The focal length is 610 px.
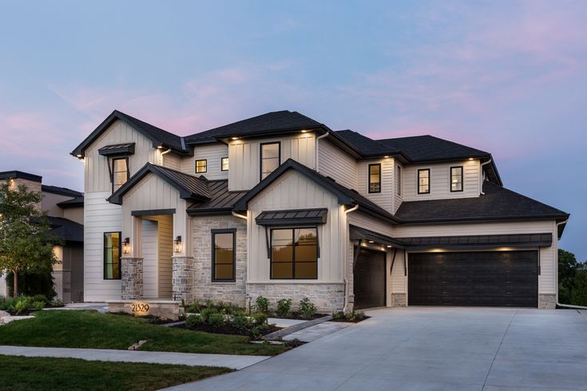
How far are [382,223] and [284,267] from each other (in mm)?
5632

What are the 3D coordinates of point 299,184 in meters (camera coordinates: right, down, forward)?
(0.20, -0.38, 21.86)

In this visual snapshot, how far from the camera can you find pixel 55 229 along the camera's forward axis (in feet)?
98.9

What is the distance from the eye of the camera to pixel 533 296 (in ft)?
82.3

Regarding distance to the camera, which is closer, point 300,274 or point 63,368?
point 63,368

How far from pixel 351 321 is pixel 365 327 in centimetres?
135

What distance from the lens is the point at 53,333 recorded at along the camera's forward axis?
15906mm

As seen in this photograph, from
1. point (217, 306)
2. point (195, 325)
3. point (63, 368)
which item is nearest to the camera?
point (63, 368)

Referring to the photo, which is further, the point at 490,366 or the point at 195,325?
the point at 195,325

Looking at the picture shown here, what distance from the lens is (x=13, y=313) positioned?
19.9 metres

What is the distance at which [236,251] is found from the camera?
23312 mm

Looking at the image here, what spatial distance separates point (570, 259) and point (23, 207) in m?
43.6

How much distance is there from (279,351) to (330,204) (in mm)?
8688

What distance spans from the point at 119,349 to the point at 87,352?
75 cm

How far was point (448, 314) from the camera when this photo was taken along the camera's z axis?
21438 millimetres

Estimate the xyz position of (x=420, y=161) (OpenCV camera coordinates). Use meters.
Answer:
(5.92, -1.58, 28.61)

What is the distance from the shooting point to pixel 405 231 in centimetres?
2717

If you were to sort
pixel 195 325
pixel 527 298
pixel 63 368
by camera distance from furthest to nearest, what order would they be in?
pixel 527 298, pixel 195 325, pixel 63 368

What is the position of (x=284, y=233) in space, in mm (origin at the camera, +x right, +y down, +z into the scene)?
(-313, 1352, 21859)

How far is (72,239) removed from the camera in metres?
28.9

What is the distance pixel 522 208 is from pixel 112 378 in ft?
66.4

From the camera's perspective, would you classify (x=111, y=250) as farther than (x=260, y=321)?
Yes

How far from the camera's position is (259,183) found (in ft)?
72.8
